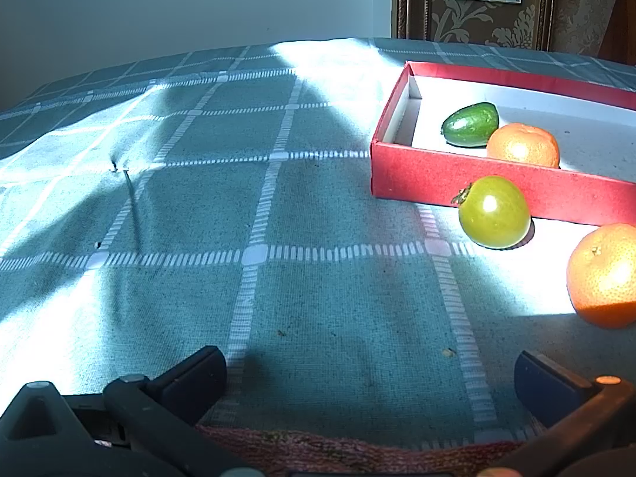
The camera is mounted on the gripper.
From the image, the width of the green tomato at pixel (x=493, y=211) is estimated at 0.034m.
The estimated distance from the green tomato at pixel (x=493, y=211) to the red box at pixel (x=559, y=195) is 0.051m.
